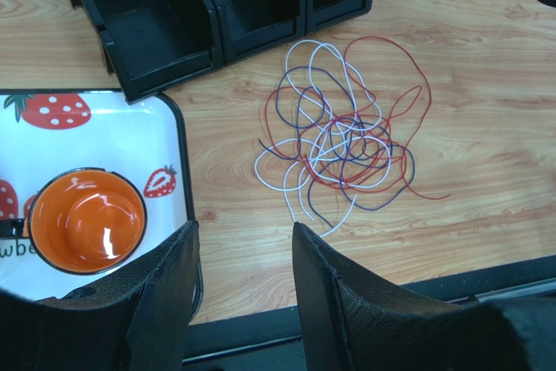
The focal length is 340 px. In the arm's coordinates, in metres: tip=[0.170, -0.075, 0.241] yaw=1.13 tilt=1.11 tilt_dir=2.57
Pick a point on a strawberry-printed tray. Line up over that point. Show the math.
Strawberry-printed tray: at (106, 131)
Spot straight below the gripper: (191, 249)
Offset right in the picture ~ -0.100 m
Offset up in the picture ~ 0.127 m
Picture right, in the arm's axes = (cos(yaw), sin(yaw)) = (cos(1.13), sin(1.13)) = (0.427, 0.904)
Picture up, in the arm's axes = (-sin(yaw), cos(yaw)) = (-0.904, 0.427)
Move = offset right * picture right + offset up * picture up = -0.100 * (0.427, 0.904) + 0.127 * (-0.904, 0.427) = (-0.158, -0.036) m
Goal = tip + move = (0.170, -0.075) + (-0.158, -0.036) = (0.012, -0.111) m
Distance to move = sqrt((-0.158)**2 + (-0.036)**2) = 0.162 m
Lined up before the move (within 0.02 m)? 0.162 >= 0.02, so no
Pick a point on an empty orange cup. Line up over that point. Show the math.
Empty orange cup: at (87, 220)
Spot straight below the gripper: (191, 249)
Offset right in the picture ~ -0.108 m
Offset up in the picture ~ 0.027 m
Picture right, in the arm's axes = (cos(yaw), sin(yaw)) = (cos(1.13), sin(1.13)) = (0.427, 0.904)
Picture up, in the arm's axes = (-sin(yaw), cos(yaw)) = (-0.904, 0.427)
Move = offset right * picture right + offset up * picture up = -0.108 * (0.427, 0.904) + 0.027 * (-0.904, 0.427) = (-0.071, -0.086) m
Goal = tip + move = (0.170, -0.075) + (-0.071, -0.086) = (0.099, -0.161) m
Distance to move = sqrt((-0.071)**2 + (-0.086)**2) = 0.112 m
Lined up before the move (within 0.02 m)? 0.112 >= 0.02, so no
